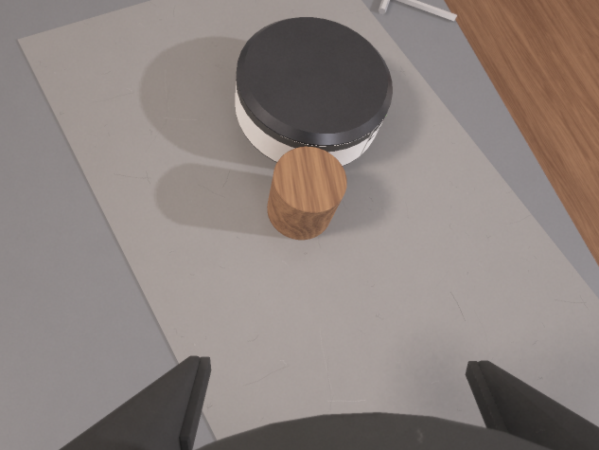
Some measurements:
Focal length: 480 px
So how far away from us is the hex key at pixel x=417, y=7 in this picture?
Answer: Approximately 0.329 m
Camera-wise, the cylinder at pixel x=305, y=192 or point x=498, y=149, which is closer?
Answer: The cylinder at pixel x=305, y=192
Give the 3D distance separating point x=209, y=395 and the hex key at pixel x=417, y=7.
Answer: Approximately 0.283 m
